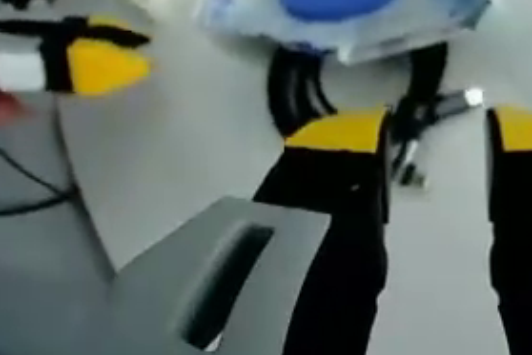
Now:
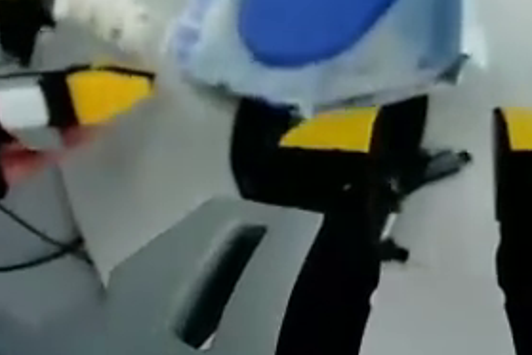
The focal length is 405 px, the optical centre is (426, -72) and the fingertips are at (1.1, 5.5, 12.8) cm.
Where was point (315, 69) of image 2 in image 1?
[352, 22]
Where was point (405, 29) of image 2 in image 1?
out of view
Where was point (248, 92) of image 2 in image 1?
[288, 40]
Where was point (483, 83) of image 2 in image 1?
[492, 37]
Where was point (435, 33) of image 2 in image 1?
out of view
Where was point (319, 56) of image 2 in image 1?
[355, 11]
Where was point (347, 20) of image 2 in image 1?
out of view
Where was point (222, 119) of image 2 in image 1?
[254, 72]
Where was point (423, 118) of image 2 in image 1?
[443, 63]
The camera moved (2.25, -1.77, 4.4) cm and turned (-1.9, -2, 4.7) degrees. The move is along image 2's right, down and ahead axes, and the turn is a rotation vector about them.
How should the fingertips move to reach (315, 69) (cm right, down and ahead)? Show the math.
Match in image 1: (352, 22)
Lens distortion: too large to triangulate
Depth by eye ~ 17.3 cm
Right of the camera ~ -5.1 cm
Down from the camera ~ 6.5 cm
From the fingertips = (right, down, depth) - fingertips = (-5.1, 6.5, 17.3) - (1.1, 5.5, 12.8) = (-6.2, 1.0, 4.5) cm
Between the fingers? no
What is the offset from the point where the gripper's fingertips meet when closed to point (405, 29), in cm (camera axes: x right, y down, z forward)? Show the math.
Match in image 1: out of view, so can't triangulate
Depth by eye ~ 17.0 cm
Right of the camera ~ -0.9 cm
Down from the camera ~ 4.4 cm
From the fingertips = (right, down, depth) - fingertips = (-0.9, 4.4, 17.0) - (1.1, 5.5, 12.8) = (-2.0, -1.1, 4.2) cm
Between the fingers? no
